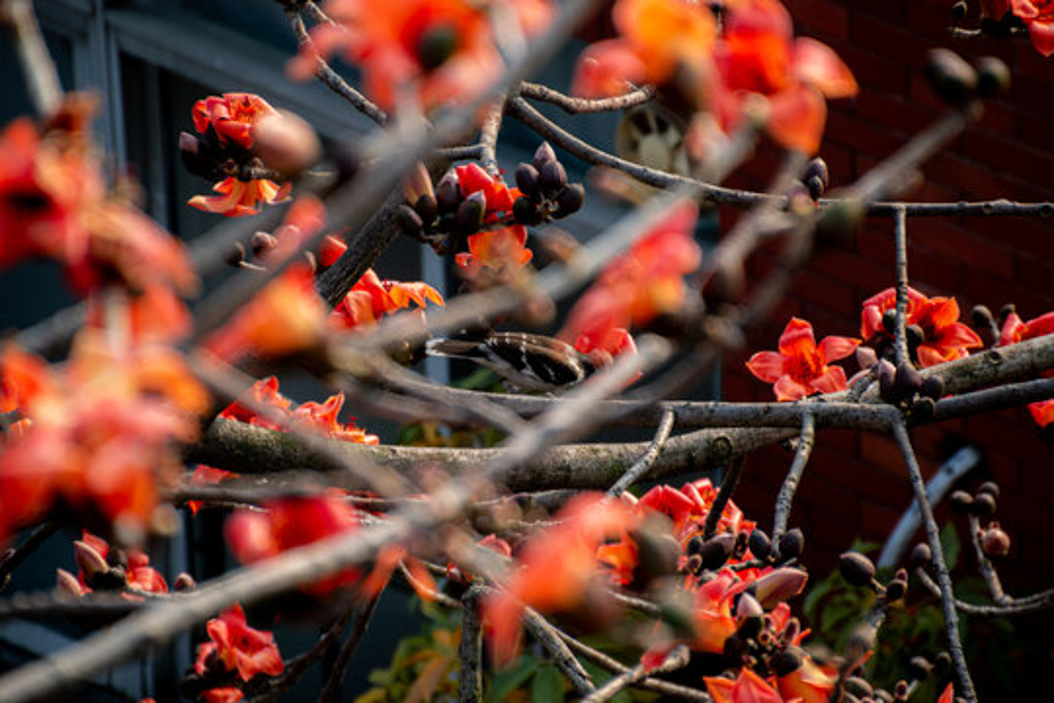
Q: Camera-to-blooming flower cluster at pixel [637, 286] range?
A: 1.06 meters
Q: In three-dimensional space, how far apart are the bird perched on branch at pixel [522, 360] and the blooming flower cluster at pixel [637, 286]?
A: 0.59 meters
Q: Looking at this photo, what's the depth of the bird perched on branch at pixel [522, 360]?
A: 1.65 meters
